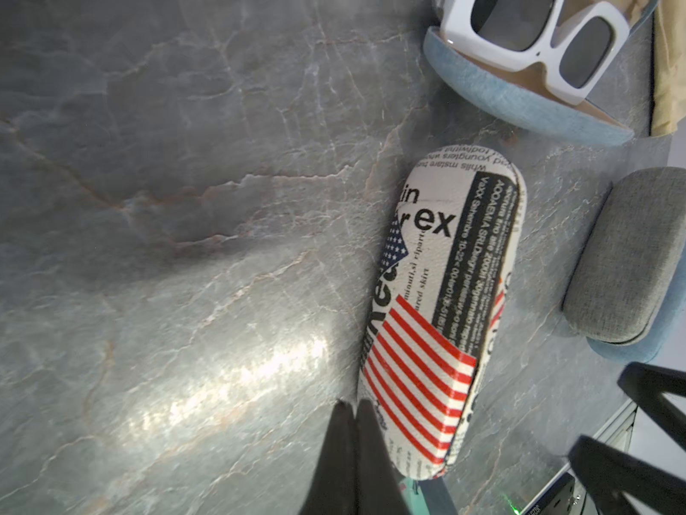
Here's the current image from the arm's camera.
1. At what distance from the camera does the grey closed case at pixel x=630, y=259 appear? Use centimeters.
around 25.0 centimeters
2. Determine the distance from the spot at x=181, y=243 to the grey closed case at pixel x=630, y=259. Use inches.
around 13.5 inches
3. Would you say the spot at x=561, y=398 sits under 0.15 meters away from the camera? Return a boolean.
false
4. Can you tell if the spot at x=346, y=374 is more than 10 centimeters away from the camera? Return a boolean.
true
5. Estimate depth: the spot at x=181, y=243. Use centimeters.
around 12.0 centimeters
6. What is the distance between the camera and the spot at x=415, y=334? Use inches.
around 5.6 inches
